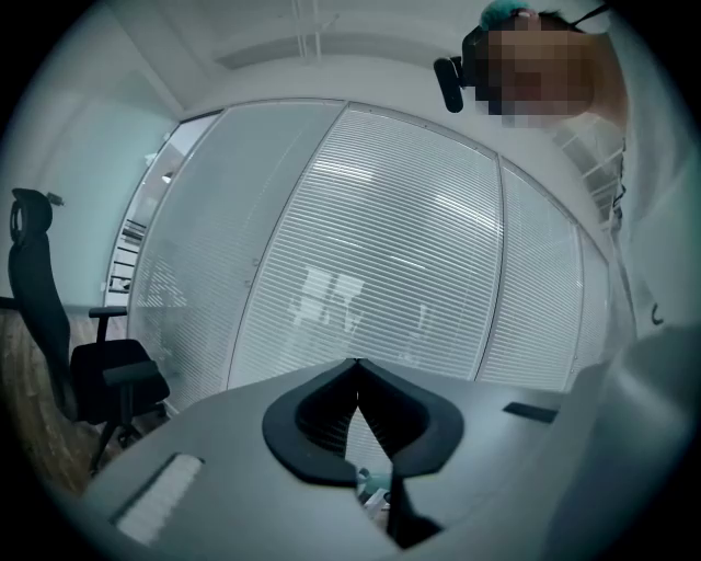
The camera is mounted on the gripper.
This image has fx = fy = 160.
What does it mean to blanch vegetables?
Boil them briefly, then cool them in ice water.

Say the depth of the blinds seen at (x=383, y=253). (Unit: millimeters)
687 millimeters

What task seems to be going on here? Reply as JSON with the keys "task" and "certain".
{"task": "unclear; a gripper is held over a grey surface with a person nearby", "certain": false}

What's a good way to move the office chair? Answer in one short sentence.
Hold it by the backrest and roll it slowly across the floor.

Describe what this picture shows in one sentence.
A fisheye view of an office-like room shows a black gripper over a grey surface, a black office chair, glass panels with blinds, and a person with a blurred face at the upper right.

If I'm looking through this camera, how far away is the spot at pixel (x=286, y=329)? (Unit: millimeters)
653 millimeters

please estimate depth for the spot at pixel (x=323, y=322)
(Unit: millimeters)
655 millimeters

